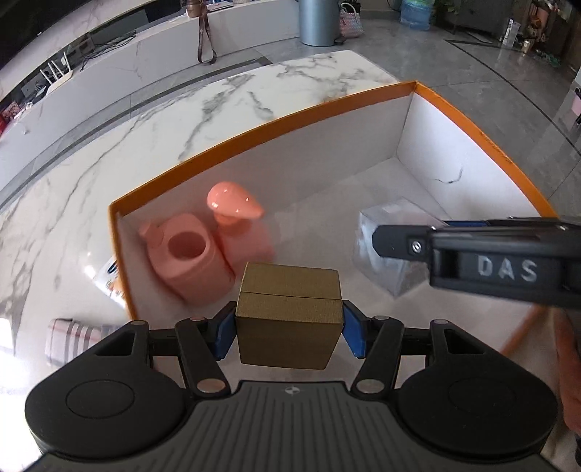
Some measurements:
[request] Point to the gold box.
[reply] (288, 312)
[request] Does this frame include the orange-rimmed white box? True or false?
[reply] true
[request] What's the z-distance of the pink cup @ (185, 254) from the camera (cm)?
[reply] Roughly 19.7 cm.
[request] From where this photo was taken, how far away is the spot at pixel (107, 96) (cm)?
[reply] I'd estimate 112.7 cm.
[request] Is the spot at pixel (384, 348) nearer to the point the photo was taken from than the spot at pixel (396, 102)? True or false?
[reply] true
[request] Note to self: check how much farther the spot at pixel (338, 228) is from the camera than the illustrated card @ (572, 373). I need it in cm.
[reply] This image doesn't seem to have an illustrated card in it.
